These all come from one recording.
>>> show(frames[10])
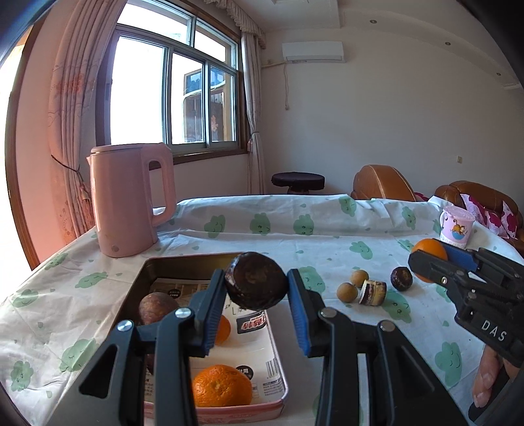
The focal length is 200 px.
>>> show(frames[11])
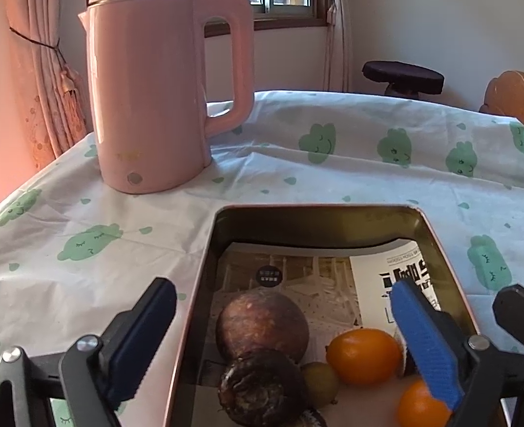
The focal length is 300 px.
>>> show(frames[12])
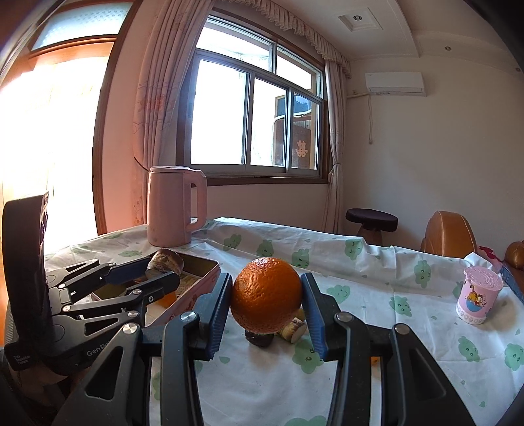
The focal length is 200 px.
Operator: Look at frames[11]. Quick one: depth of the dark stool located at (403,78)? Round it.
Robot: Approximately 164 centimeters.
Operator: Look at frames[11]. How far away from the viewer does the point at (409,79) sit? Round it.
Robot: 163 centimeters or so.
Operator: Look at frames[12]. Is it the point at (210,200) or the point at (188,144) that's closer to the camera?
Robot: The point at (188,144) sits closer.
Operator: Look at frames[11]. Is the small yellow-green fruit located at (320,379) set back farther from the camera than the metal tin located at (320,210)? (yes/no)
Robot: No.
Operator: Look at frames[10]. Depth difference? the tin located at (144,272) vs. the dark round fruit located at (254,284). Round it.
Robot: 13 centimeters behind.
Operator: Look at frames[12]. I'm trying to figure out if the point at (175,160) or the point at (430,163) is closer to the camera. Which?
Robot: Closer: the point at (175,160)
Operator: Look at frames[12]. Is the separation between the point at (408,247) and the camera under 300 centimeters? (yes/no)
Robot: Yes.
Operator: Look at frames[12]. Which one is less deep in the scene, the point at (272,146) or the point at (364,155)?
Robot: I'd say the point at (272,146).
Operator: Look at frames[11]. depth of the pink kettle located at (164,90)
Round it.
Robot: I'd estimate 26 centimeters.
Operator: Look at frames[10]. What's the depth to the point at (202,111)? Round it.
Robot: The depth is 163 centimeters.
